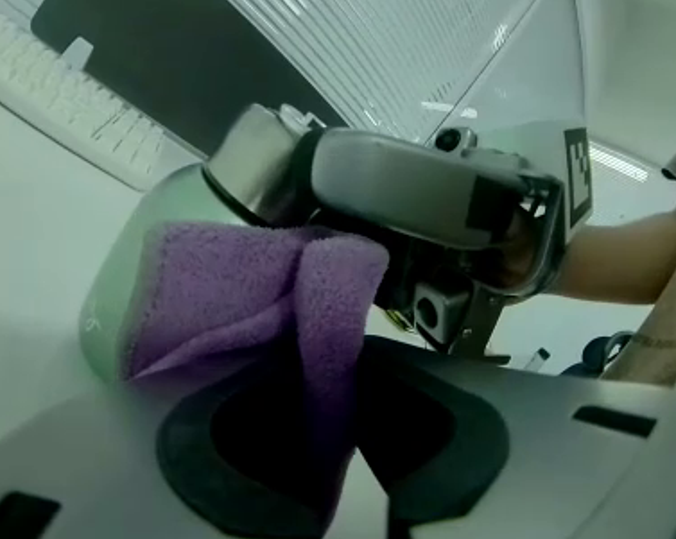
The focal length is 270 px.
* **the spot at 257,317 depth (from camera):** 9.8 cm
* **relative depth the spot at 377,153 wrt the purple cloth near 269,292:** -2.7 cm
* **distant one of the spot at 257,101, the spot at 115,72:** the spot at 257,101
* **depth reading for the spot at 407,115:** 64.9 cm
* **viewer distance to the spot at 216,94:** 37.8 cm
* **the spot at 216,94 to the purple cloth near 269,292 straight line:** 45.8 cm
